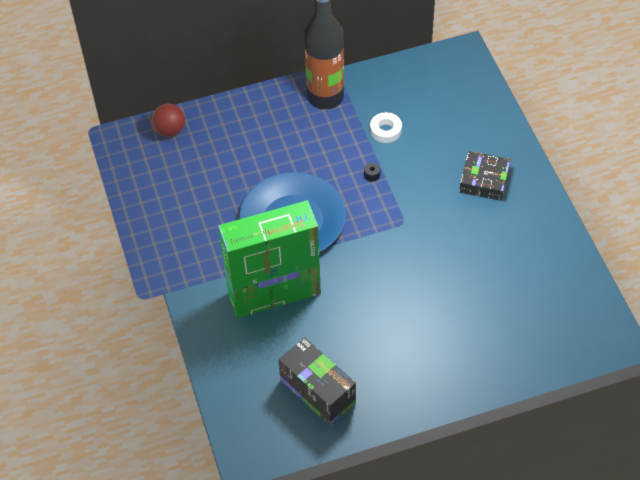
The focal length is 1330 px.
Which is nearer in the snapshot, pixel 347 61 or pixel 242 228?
pixel 242 228

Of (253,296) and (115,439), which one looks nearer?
(253,296)

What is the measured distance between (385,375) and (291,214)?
33.7 cm

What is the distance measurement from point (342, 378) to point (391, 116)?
0.64 meters

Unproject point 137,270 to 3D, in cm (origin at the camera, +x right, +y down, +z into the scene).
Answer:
(-34.3, 5.7, 249.5)

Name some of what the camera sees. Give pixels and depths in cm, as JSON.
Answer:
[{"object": "box", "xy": [271, 258], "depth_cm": 230.9}]

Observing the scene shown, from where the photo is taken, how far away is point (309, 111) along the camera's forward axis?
270.4cm

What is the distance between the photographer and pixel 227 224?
2281mm

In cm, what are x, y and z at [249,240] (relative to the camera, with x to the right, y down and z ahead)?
(-12.0, 0.1, 226.1)

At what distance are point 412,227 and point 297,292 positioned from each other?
10.72 inches

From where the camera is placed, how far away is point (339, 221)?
8.292 feet

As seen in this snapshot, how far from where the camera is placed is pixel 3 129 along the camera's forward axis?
368.5cm

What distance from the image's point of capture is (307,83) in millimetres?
2676

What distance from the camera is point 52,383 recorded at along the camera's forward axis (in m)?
3.23

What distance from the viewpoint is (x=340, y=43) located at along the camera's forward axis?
256.8 centimetres

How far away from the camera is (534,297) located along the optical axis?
8.015 ft

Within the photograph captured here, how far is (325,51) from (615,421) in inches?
34.86

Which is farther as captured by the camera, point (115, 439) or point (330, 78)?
point (115, 439)
